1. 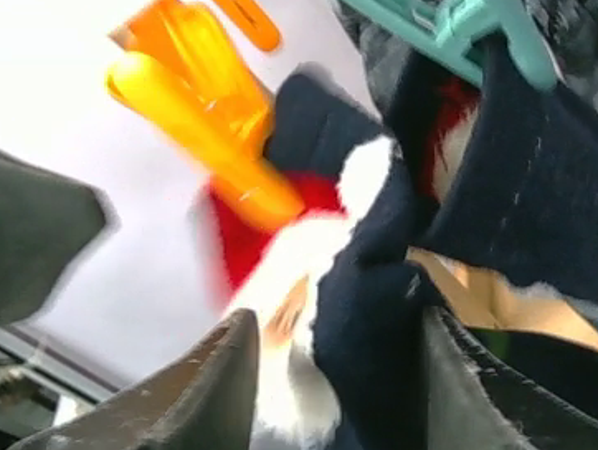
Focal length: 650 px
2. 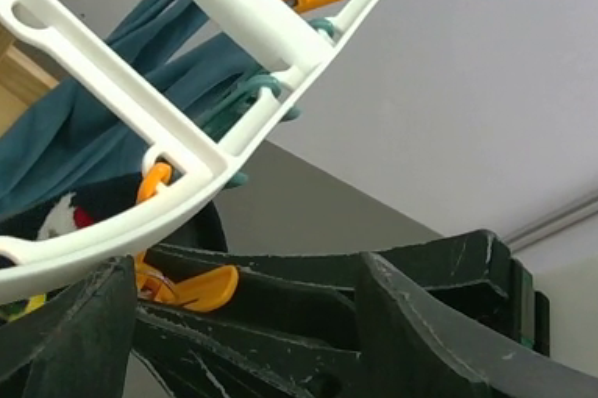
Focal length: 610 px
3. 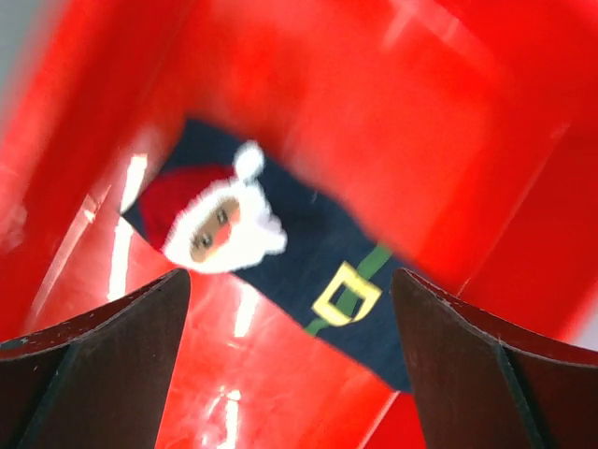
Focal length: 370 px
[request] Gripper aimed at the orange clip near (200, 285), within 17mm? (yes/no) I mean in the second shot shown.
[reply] No.
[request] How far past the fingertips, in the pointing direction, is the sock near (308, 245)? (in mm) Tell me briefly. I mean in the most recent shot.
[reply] 55mm from the fingertips.
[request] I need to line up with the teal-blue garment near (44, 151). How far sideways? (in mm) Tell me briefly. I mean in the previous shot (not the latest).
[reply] Maybe 160mm to the left.
